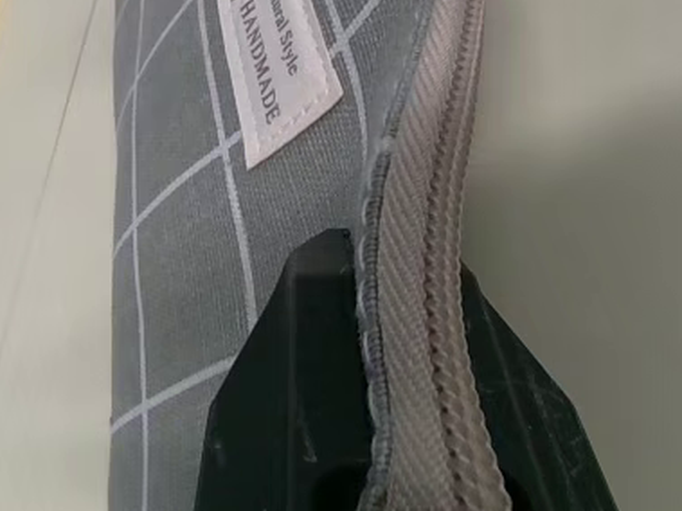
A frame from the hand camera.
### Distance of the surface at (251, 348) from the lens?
7.1 centimetres

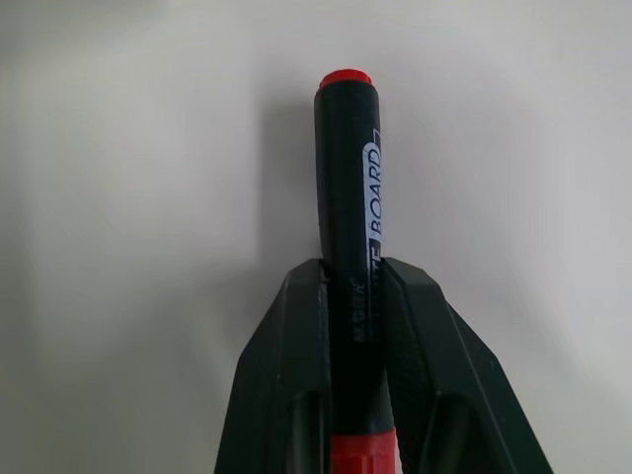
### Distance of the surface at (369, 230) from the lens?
8.9 centimetres

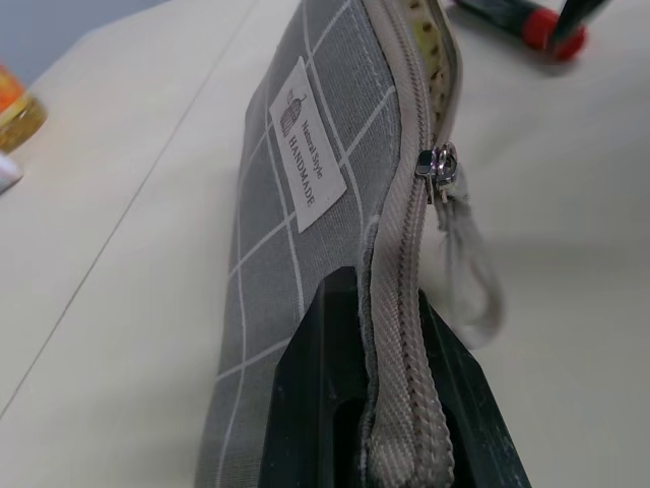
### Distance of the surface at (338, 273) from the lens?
8.1 centimetres

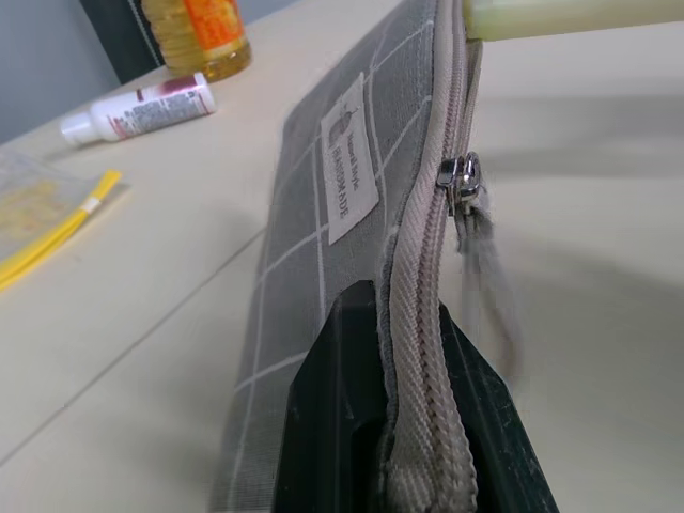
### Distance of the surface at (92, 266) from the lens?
26.7 centimetres

